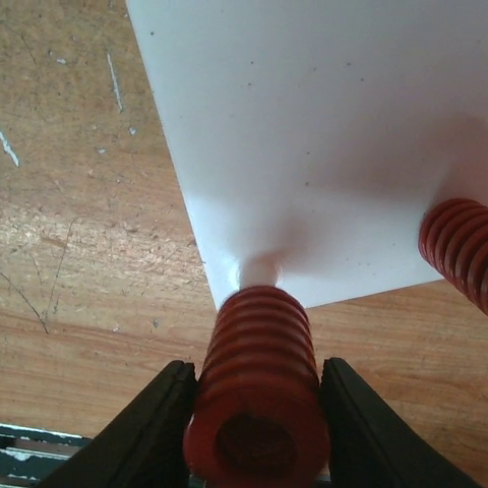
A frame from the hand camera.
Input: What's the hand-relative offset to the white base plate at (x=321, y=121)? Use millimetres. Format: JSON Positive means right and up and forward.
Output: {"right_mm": 21, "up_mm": 48, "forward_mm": 74}
